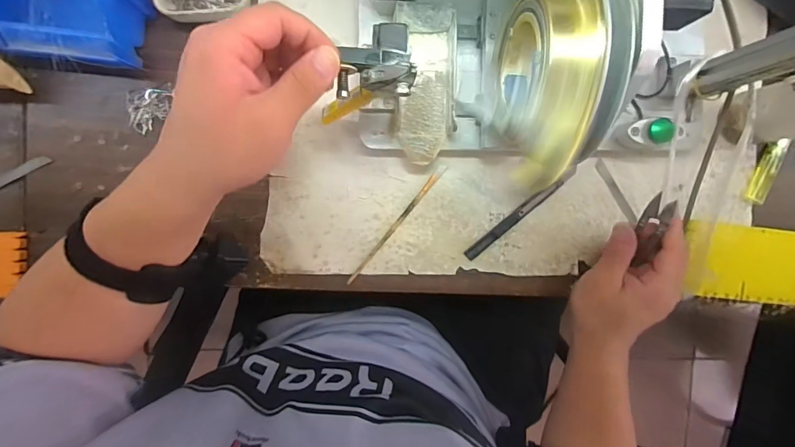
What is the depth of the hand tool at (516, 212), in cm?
42.8
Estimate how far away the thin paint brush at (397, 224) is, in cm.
41.8
